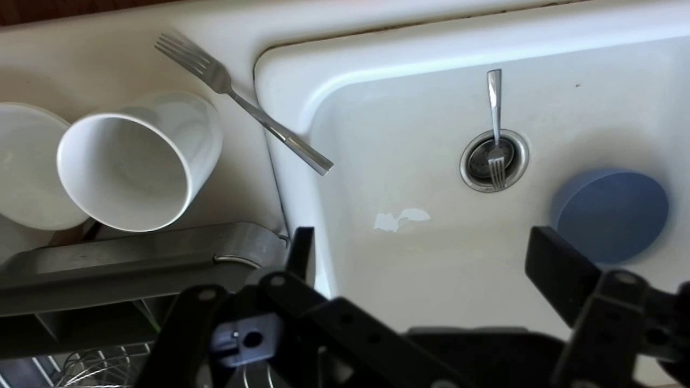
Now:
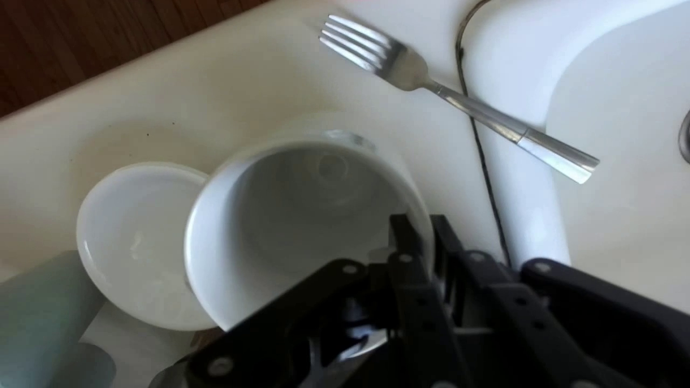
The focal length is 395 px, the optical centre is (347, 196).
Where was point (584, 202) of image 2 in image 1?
[390, 196]
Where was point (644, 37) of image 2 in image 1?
[438, 86]
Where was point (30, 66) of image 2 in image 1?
out of view
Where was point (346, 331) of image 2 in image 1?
on the gripper
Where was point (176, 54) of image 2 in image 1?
[55, 30]
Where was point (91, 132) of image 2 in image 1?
out of view
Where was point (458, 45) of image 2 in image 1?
[253, 71]
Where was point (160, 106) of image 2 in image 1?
[40, 64]
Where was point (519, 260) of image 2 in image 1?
[289, 219]
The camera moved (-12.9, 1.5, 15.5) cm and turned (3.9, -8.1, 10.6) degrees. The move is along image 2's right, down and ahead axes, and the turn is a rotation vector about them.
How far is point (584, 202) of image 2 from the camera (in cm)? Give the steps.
Match in image 1: (390, 196)
Lens distortion: small
Without the rotation = (390, 196) rotated by (-3.9, 8.1, -10.6) degrees = (449, 210)
Parallax in x = 449 - 584 = -135 px
Pixels from centre = 449 - 347 = 102 px
Depth = (focal length * move right - pixels from centre * move ahead) / parallax = (395 * (-12.9) - 102 * 15.5) / (-135) = (-5095.5 - 1581) / (-135) = -6676.5 / (-135) = 49.5 cm
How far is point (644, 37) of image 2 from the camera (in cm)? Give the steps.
Match in image 1: (438, 86)
Lens distortion: small
Without the rotation = (438, 86) rotated by (-3.9, 8.1, -10.6) degrees = (476, 90)
Parallax in x = 476 - 644 = -168 px
Pixels from centre = 476 - 347 = 129 px
Depth = (focal length * move right - pixels from centre * move ahead) / parallax = (395 * (-12.9) - 129 * 15.5) / (-168) = (-5095.5 - 1999.5) / (-168) = -7095 / (-168) = 42.2 cm
